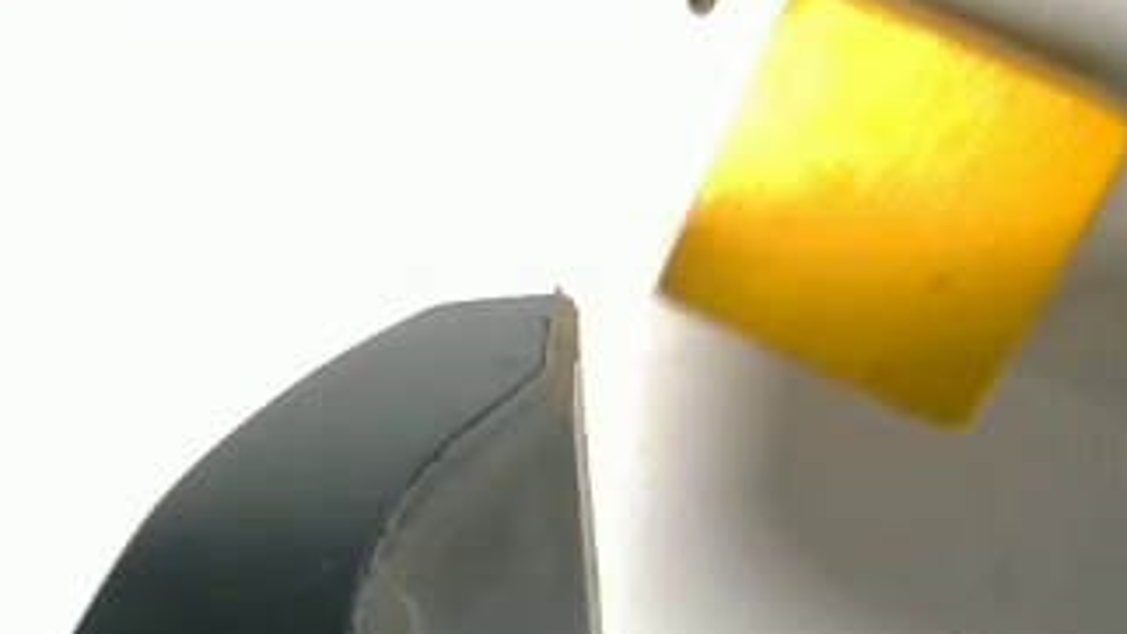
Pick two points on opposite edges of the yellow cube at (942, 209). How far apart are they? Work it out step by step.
Physical size ~ 4.0 cm
Opposite edges: (730, 108), (1061, 266)
Size in pixels = sqrt((1061 - 730)**2 + (266 - 108)**2) = 367 px
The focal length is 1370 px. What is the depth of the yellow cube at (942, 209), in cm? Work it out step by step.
Depth = focal length * physical size / size in pixels = 1370 * 4.0 / 367 = 14.9 cm
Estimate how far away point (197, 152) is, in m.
0.215
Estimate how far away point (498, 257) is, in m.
0.207
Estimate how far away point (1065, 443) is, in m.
0.194
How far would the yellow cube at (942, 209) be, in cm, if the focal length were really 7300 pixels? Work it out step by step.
Depth = focal length * physical size / size in pixels = 7300 * 4.0 / 367 = 79.6 cm
